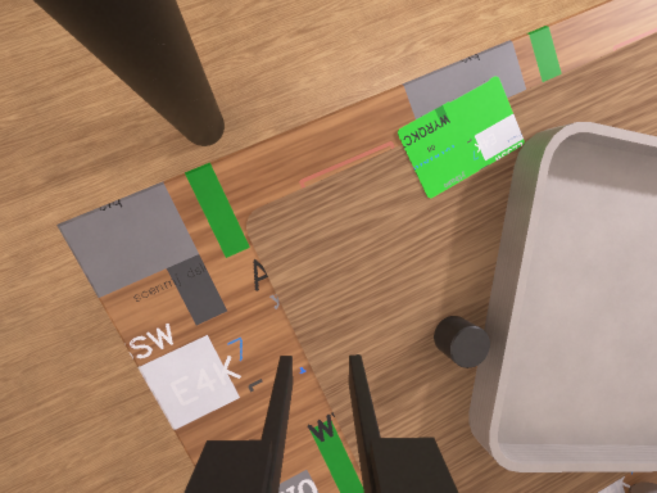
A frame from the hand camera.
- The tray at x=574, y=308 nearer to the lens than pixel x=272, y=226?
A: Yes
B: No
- B
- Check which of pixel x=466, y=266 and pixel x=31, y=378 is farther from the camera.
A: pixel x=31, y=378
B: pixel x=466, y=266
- A
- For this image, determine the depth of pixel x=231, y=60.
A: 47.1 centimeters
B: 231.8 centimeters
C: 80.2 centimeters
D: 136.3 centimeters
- C
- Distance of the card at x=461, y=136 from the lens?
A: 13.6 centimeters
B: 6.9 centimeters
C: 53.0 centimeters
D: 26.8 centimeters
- D
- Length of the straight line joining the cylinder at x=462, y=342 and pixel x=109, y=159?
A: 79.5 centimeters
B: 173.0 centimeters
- A
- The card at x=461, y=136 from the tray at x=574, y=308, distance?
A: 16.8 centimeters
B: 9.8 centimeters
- A
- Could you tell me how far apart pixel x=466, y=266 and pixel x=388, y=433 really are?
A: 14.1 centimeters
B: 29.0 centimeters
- A
